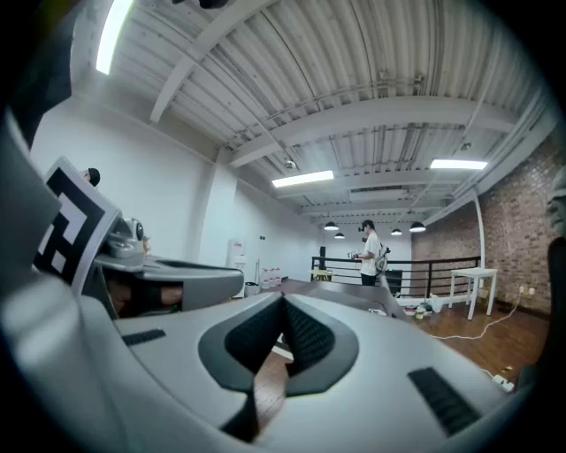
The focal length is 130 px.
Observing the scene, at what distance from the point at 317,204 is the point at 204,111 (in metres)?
5.042

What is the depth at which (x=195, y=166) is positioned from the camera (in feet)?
7.375

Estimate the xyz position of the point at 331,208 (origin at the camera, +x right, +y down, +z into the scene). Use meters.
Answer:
(2.042, -0.657, 5.328)

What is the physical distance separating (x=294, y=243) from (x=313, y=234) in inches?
75.25

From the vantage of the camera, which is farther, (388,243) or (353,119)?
(388,243)

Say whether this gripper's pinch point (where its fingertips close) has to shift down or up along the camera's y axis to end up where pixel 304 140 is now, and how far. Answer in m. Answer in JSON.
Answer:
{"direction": "up", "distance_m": 1.359}

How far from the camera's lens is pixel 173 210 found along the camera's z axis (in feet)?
6.432

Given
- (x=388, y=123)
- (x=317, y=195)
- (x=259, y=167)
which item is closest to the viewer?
(x=388, y=123)

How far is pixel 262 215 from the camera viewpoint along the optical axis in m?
3.917

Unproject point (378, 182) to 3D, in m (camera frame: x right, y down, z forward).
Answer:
(2.429, -1.040, 2.827)

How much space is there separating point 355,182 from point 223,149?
328.7 centimetres

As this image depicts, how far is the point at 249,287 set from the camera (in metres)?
2.820

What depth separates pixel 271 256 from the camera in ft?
13.904

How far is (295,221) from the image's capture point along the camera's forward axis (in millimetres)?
5557

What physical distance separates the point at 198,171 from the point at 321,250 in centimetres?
422.2

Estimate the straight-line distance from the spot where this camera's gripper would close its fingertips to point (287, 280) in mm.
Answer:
5363

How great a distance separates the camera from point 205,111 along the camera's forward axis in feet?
5.331

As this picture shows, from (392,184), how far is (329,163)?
1707 millimetres

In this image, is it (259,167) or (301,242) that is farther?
(301,242)

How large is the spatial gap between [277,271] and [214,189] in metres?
3.104

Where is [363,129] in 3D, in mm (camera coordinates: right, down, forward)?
(1409, -1632, 1792)

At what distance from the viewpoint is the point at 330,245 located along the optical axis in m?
6.287

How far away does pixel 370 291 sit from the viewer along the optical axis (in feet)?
3.637

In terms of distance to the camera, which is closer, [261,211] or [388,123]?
[388,123]

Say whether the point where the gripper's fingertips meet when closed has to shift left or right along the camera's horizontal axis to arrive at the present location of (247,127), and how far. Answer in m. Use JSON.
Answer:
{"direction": "left", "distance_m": 0.627}

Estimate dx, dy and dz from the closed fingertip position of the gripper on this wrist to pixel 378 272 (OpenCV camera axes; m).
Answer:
(1.528, 0.703, 1.646)

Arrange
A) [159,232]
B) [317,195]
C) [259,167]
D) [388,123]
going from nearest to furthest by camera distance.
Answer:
[388,123], [159,232], [259,167], [317,195]
